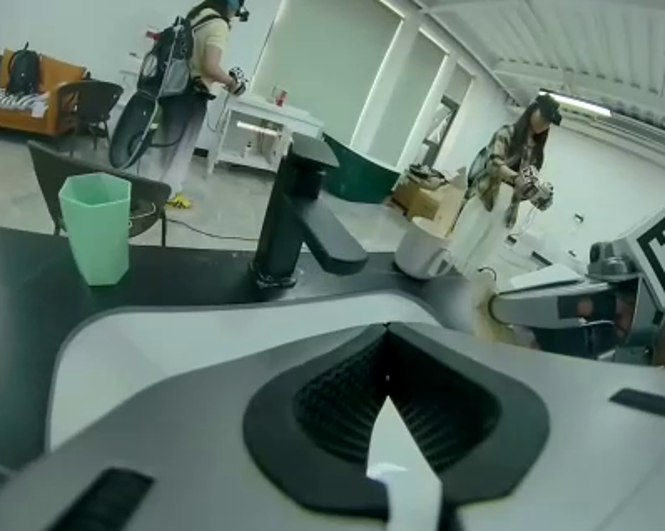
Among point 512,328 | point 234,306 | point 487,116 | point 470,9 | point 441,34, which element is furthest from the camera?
point 487,116

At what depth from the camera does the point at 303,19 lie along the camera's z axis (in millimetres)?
1958

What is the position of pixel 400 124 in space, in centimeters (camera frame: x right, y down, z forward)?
(98.6, -211.1, 328.6)

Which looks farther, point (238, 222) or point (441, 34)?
point (441, 34)

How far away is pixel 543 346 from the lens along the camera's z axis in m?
0.20

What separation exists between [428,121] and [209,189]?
3289mm

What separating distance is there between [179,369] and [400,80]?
3.84m

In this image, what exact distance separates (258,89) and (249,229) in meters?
1.76

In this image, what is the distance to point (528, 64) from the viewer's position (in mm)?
2218

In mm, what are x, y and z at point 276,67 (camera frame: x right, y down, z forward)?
(-719, -2136, 2261)

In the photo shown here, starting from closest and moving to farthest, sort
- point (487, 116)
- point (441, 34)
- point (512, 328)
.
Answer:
point (512, 328) < point (441, 34) < point (487, 116)

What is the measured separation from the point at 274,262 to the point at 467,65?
4.64 meters

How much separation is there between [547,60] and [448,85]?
163.0cm

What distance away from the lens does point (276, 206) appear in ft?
0.92

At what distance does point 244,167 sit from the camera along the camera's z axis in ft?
8.87

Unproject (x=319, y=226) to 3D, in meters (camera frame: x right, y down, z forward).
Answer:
(-0.012, -0.036, 0.233)

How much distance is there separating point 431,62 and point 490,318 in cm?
414.4

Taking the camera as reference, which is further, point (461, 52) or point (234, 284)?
point (461, 52)

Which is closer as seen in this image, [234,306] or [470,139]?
[234,306]

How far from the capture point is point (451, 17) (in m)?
2.04

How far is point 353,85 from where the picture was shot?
8.866ft

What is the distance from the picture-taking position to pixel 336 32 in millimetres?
2160

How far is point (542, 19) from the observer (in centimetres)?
122.1
